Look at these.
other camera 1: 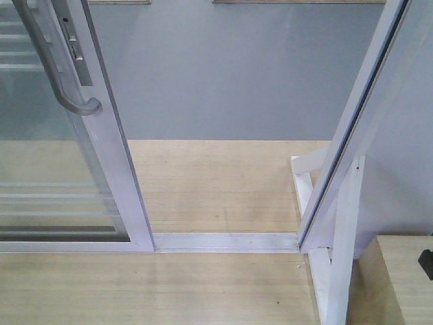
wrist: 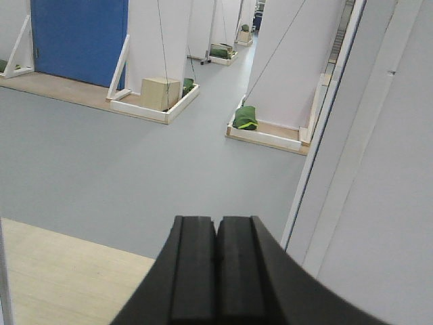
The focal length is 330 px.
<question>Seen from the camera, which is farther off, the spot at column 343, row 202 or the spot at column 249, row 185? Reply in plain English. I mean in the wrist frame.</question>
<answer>The spot at column 249, row 185 lies farther out.</answer>
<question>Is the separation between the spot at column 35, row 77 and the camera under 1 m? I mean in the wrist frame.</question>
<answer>nope</answer>
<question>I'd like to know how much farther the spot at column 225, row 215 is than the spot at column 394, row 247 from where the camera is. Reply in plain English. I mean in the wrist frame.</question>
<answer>My estimate is 1.27 m.</answer>
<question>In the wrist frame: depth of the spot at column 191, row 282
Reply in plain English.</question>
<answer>Depth: 0.08 m.</answer>
